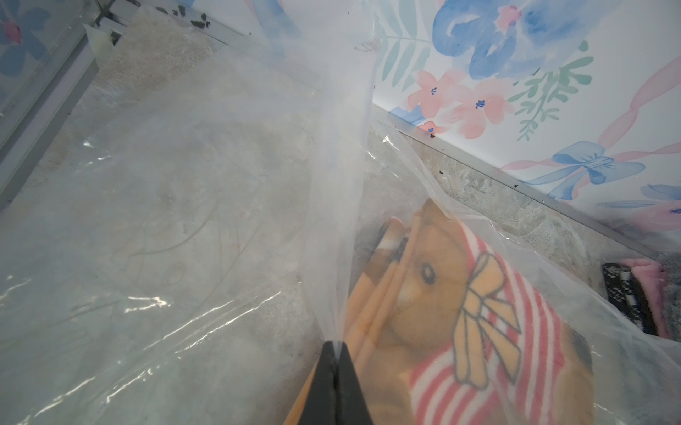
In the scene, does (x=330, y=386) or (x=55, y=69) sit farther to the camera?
(x=55, y=69)

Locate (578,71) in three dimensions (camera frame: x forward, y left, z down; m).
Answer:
(0.268, -0.274, -0.153)

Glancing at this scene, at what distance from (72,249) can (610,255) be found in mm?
795

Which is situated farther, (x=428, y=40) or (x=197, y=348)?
(x=428, y=40)

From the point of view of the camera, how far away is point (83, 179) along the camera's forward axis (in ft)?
0.61

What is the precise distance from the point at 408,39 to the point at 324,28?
9.6 cm

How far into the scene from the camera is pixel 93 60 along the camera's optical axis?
224 mm

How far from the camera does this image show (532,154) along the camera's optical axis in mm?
383

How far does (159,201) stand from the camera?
0.20 metres

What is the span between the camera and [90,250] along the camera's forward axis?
17.7 centimetres

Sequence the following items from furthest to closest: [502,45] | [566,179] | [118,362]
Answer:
[566,179], [502,45], [118,362]

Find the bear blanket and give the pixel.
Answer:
(442, 312)

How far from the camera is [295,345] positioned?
21.4cm

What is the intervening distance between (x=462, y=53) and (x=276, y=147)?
232 millimetres

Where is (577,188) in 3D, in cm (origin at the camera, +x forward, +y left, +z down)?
(43.6, -44.4, -4.9)

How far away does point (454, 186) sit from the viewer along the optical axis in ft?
1.13

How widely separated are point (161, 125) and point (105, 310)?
149 mm

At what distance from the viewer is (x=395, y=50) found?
278mm
